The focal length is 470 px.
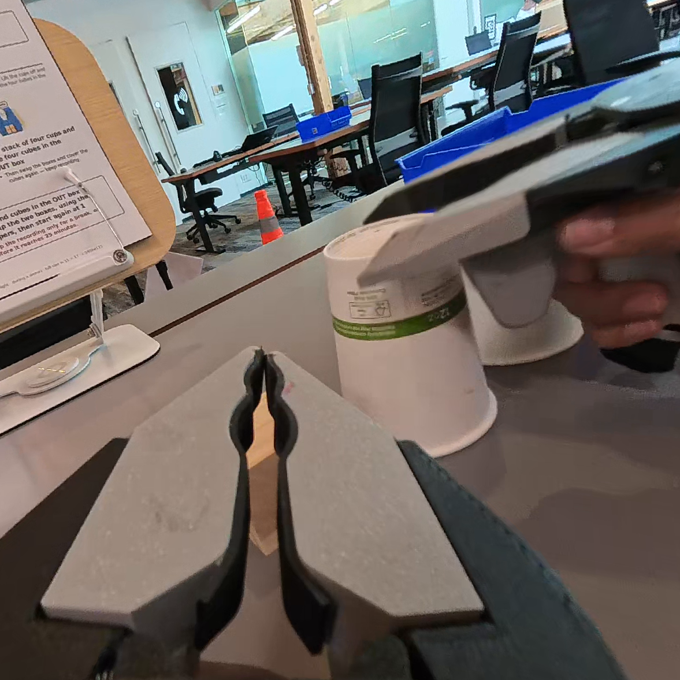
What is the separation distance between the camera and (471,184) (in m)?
0.26

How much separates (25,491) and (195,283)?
44.2cm

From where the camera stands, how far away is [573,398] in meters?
0.27

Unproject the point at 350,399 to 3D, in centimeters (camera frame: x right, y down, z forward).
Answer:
(0.4, 3.5, 26.3)

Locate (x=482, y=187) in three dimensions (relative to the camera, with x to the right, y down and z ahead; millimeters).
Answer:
(67, -74, 258)

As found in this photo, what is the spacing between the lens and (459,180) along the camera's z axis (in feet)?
0.85

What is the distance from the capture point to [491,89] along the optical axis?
3.69 metres

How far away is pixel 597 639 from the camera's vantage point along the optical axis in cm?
6.4

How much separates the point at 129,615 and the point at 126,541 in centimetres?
1.3

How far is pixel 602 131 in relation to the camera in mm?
206

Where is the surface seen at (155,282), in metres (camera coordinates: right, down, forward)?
(-1.001, -0.304, 2.422)

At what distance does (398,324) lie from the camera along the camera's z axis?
0.754 feet

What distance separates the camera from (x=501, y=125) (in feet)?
2.05

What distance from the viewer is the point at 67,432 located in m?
0.37

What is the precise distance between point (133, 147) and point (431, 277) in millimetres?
365

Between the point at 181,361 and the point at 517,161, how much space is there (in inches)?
13.09
